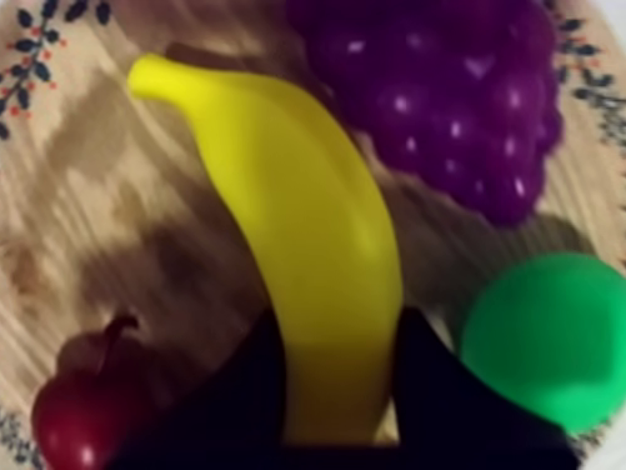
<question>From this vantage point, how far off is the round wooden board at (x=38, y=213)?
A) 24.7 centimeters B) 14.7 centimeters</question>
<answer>B) 14.7 centimeters</answer>
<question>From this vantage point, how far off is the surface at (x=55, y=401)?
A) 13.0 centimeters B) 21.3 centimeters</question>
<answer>A) 13.0 centimeters</answer>
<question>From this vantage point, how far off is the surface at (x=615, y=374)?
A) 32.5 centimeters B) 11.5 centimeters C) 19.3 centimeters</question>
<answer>B) 11.5 centimeters</answer>
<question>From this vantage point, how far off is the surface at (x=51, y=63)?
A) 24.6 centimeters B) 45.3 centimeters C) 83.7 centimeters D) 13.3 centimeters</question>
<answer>D) 13.3 centimeters</answer>
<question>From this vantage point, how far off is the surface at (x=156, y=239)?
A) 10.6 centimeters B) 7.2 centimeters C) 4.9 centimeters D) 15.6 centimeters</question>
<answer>D) 15.6 centimeters</answer>
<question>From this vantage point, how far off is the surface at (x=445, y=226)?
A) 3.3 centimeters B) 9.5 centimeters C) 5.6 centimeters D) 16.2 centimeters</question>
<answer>D) 16.2 centimeters</answer>
